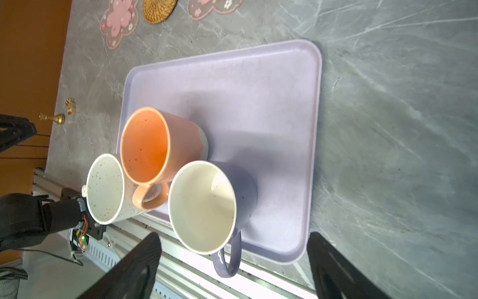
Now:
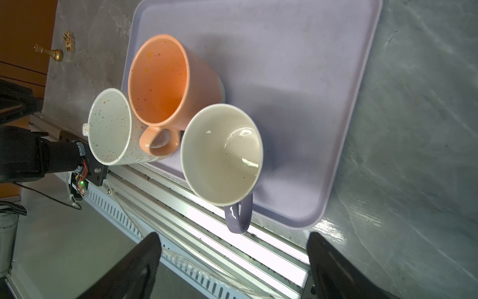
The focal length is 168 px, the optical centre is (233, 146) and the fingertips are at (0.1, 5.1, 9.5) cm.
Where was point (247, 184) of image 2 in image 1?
[228, 229]
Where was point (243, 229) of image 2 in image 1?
[232, 273]
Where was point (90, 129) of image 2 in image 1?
[88, 191]
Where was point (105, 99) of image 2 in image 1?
[101, 162]
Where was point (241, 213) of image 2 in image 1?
[232, 255]
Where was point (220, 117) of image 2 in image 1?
[200, 171]
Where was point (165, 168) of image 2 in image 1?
[161, 215]
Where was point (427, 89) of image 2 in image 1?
[372, 122]
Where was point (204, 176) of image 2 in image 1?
[190, 225]
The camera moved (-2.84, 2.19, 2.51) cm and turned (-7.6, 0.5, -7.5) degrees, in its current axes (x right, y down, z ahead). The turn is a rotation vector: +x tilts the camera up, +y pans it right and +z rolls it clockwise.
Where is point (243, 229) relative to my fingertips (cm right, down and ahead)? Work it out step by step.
In image 1: (232, 273)
Lens distortion: small
Without the rotation = (232, 273) rotated by (7.6, -0.5, 7.5) degrees = (217, 240)
Shift in x = 217 - 243 = -26 px
Pixels from centre = 217 - 233 = -16 px
Depth = (focal length * move right - pixels from centre * move ahead) / shift = (168 * (-2.84) - (-16) * 2.51) / (-26) = (-477.12 - (-40.16)) / (-26) = -436.96 / (-26) = 16.8 cm
Right of the camera ~ 0.9 cm
Down from the camera ~ 7.8 cm
Offset = (right, down, depth) - fingertips = (0.9, 7.8, 16.8) - (0.1, 5.1, 9.5) = (0.8, 2.7, 7.3) cm
If I closed now, would that point be between the fingertips? no
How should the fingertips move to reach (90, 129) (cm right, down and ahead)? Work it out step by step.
In image 1: (88, 191)
Lens distortion: small, but non-square pixels can throw off triangulation
Depth ~ 22.6 cm
Right of the camera ~ -19.3 cm
Down from the camera ~ -2.0 cm
Offset = (right, down, depth) - fingertips = (-19.3, -2.0, 22.6) - (0.1, 5.1, 9.5) = (-19.4, -7.1, 13.1) cm
If I closed now, would that point be between the fingertips? no
